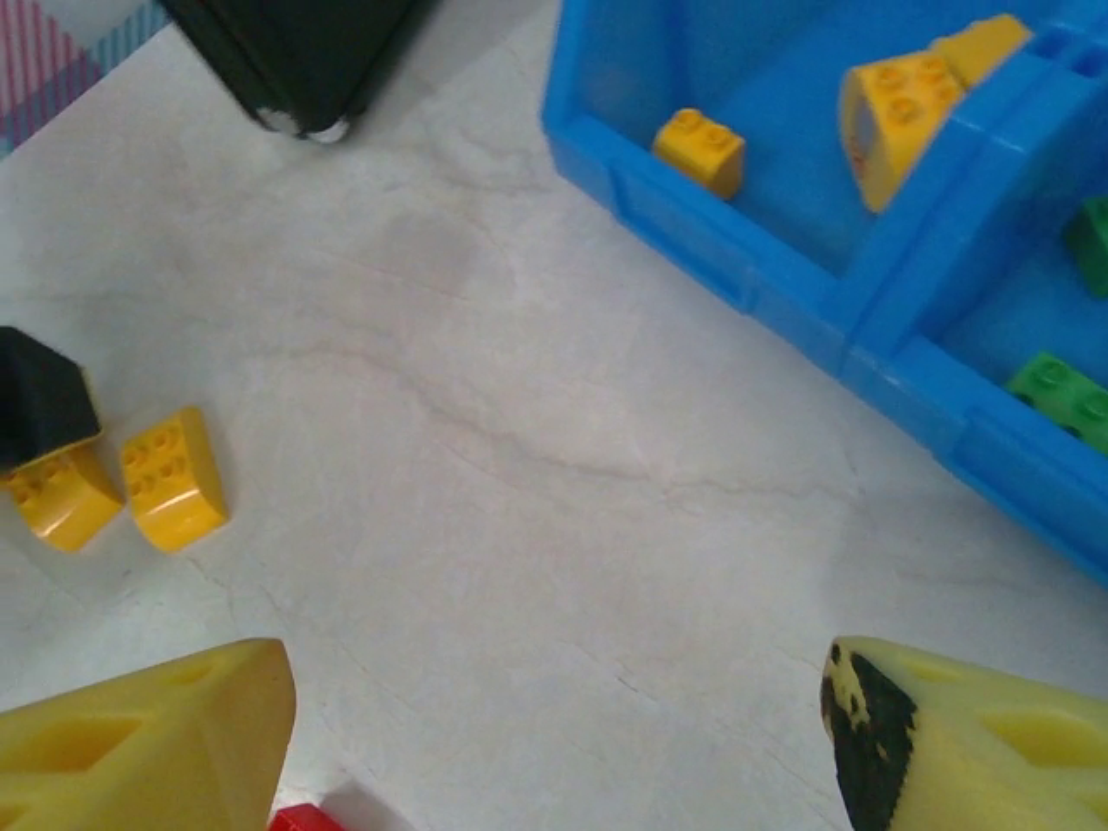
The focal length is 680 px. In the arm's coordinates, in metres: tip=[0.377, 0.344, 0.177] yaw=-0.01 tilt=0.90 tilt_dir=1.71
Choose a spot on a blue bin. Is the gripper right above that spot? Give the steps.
Blue bin: at (925, 302)
Going straight down, the gripper lands at: (642, 708)
Offset right in the picture ~ 0.092 m
Offset up in the picture ~ 0.102 m
Picture right, in the arm's axes = (cos(yaw), sin(yaw)) = (cos(-0.01), sin(-0.01)) = (1.000, -0.010)
Picture up, in the arm's axes = (-sin(yaw), cos(yaw)) = (0.010, 1.000)
Move = offset right * picture right + offset up * picture up = 0.092 * (1.000, -0.010) + 0.102 * (0.010, 1.000) = (0.093, 0.101) m
Target = tip + move = (0.377, 0.344) + (0.093, 0.101) = (0.470, 0.445) m
Length of the move = sqrt(0.093**2 + 0.101**2) = 0.137 m
Lined up (within 0.02 m)? 0.137 >= 0.02, so no
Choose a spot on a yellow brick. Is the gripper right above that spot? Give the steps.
Yellow brick: at (170, 475)
Going straight down, the gripper lands at: (642, 708)
Offset right in the picture ~ -0.196 m
Offset up in the picture ~ 0.094 m
Picture right, in the arm's axes = (cos(yaw), sin(yaw)) = (cos(-0.01), sin(-0.01)) = (1.000, -0.010)
Picture up, in the arm's axes = (-sin(yaw), cos(yaw)) = (0.010, 1.000)
Move = offset right * picture right + offset up * picture up = -0.196 * (1.000, -0.010) + 0.094 * (0.010, 1.000) = (-0.195, 0.096) m
Target = tip + move = (0.377, 0.344) + (-0.195, 0.096) = (0.182, 0.440) m
Length of the move = sqrt((-0.195)**2 + 0.096**2) = 0.217 m
Lined up (within 0.02 m)? 0.217 >= 0.02, so no
